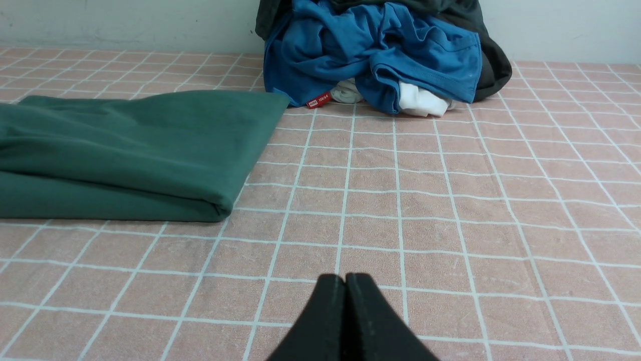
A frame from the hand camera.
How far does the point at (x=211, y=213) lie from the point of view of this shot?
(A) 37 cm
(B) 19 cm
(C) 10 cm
A

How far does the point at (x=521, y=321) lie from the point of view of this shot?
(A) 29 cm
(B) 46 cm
A

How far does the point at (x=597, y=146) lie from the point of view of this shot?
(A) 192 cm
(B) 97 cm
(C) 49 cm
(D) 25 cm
C

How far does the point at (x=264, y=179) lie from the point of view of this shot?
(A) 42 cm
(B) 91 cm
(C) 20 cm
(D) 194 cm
A

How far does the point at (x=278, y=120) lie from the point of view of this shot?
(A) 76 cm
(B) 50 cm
B

